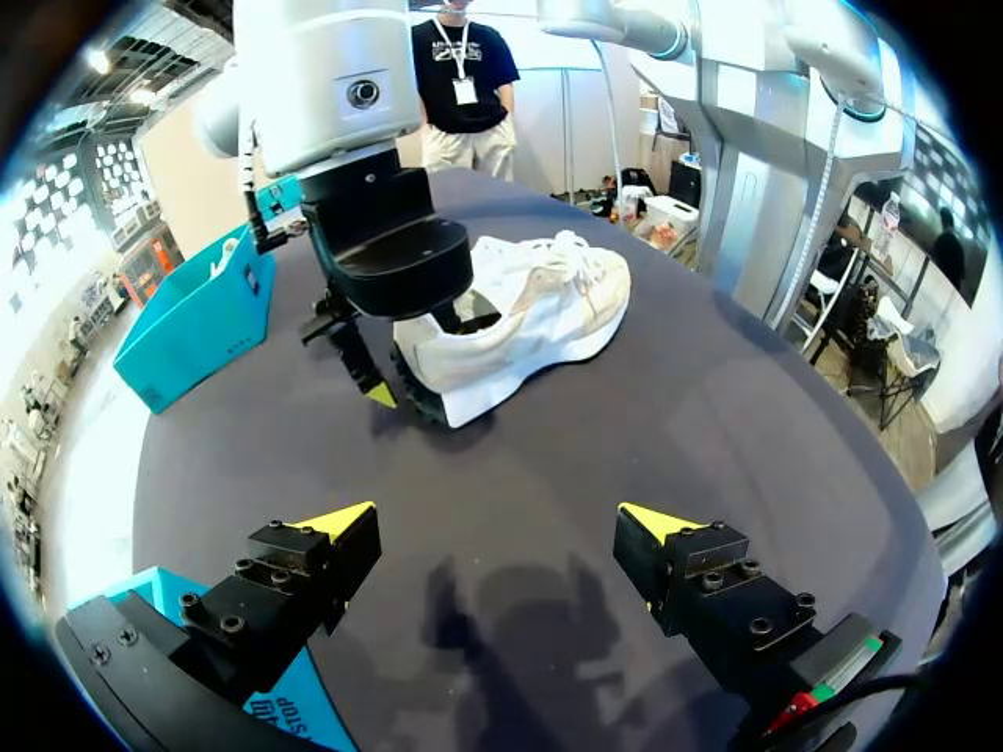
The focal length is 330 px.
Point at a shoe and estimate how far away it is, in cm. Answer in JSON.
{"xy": [555, 296], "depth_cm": 28.1}
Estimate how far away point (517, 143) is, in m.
1.974
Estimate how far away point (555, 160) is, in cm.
217.6
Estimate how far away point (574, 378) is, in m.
0.327
